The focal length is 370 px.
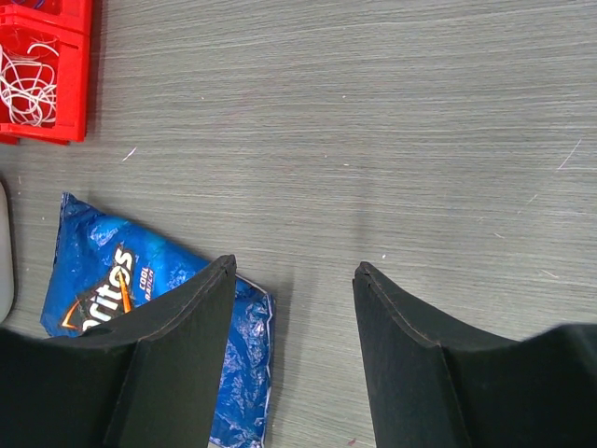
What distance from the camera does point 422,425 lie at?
0.072m

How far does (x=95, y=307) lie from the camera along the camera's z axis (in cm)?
38.4

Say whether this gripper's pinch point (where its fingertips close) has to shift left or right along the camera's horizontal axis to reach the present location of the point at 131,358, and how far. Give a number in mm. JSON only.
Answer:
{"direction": "left", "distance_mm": 25}

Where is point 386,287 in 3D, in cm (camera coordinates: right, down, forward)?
(2.6, 1.9, 11.1)

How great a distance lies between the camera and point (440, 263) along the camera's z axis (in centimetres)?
31.2

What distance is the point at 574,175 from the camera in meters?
0.281

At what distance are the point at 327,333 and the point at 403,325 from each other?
0.274m

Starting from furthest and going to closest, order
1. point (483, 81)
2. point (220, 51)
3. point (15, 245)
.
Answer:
point (15, 245), point (220, 51), point (483, 81)

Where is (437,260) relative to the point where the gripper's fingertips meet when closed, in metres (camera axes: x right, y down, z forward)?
(0.121, 0.014, 0.164)

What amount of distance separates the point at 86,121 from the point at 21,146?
0.117 meters

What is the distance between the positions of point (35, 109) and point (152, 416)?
0.488 m

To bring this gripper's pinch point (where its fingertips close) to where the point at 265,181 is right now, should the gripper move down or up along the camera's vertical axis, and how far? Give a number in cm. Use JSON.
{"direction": "up", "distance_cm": 6.0}

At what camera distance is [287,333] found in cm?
35.8

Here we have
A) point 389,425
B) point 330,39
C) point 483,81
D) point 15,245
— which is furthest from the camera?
point 15,245

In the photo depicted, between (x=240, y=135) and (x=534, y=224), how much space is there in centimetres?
27.8

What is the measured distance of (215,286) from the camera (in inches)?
4.52

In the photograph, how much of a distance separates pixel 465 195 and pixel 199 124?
274 mm

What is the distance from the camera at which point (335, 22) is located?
34.2 centimetres

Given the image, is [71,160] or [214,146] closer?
[214,146]

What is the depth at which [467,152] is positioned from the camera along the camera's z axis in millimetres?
305

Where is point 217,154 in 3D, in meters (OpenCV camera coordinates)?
(-0.086, -0.072, 0.383)

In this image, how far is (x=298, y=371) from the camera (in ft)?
1.161

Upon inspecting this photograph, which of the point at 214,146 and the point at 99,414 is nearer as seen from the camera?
the point at 99,414

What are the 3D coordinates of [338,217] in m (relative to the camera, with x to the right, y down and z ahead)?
(0.036, -0.005, 0.341)

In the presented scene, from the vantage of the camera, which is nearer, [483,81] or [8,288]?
[483,81]

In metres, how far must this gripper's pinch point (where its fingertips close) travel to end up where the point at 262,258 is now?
0.220

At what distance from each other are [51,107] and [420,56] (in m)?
0.406
